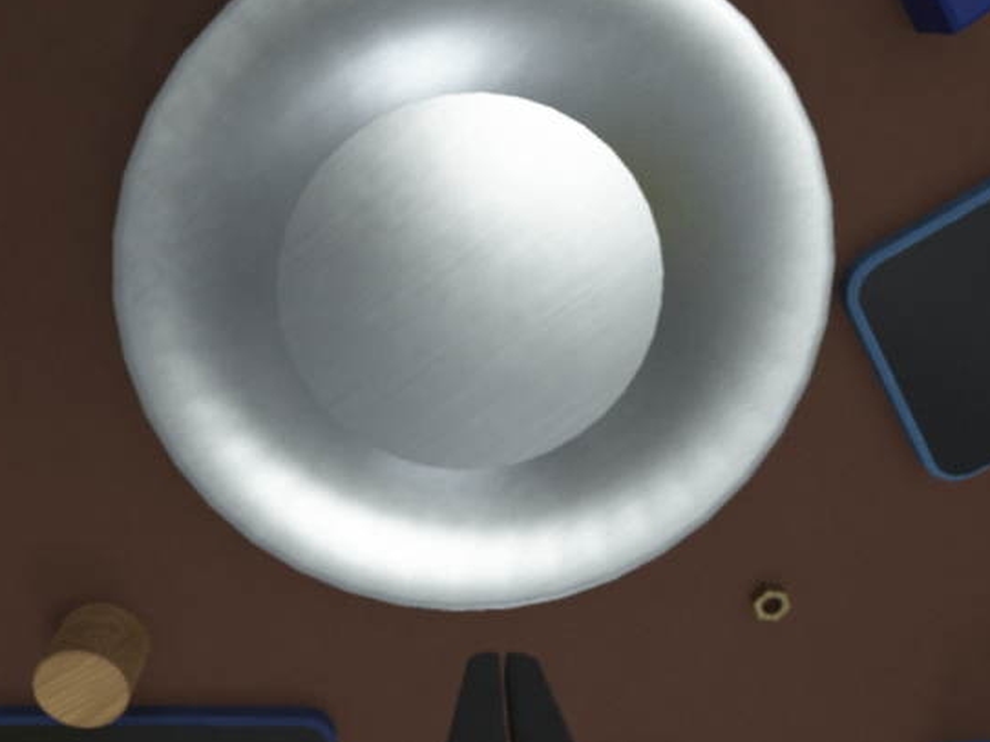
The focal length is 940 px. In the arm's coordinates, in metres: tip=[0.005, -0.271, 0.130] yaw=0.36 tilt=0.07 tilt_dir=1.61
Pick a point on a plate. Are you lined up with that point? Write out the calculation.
Plate: at (472, 280)
Where the gripper would land: (455, 327)
Error right in the picture ≈ 0.004 m
Error up in the picture ≈ 0.013 m
Picture right, in the arm's axes = (cos(yaw), sin(yaw)) = (cos(0.36), sin(0.36)) = (0.936, 0.352)
Picture up, in the arm's axes = (-sin(yaw), cos(yaw)) = (-0.352, 0.936)
Move = error right × picture right + error up × picture up = 0.004 × (0.936, 0.352) + 0.013 × (-0.352, 0.936) = (-0.001, 0.014) m
Target = tip + move = (0.005, -0.271) + (-0.001, 0.014) = (0.004, -0.257) m
Distance to move = √((-0.001)² + 0.014²) = 0.014 m
Lined up (within 0.02 m)? 0.014 < 0.02, so yes
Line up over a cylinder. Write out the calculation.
Cylinder: at (92, 666)
Where the gripper would land: (455, 327)
Error right in the picture ≈ -0.099 m
Error up in the picture ≈ -0.094 m
Picture right, in the arm's axes = (cos(yaw), sin(yaw)) = (cos(0.36), sin(0.36)) = (0.936, 0.352)
Picture up, in the arm's axes = (-sin(yaw), cos(yaw)) = (-0.352, 0.936)
Move = error right × picture right + error up × picture up = -0.099 × (0.936, 0.352) + (-0.094) × (-0.352, 0.936) = (-0.060, -0.123) m
Target = tip + move = (0.005, -0.271) + (-0.060, -0.123) = (-0.055, -0.394) m
Distance to move = √((-0.060)² + (-0.123)²) = 0.137 m
Lined up already (within 0.02 m)? 0.137 ≥ 0.02, so no
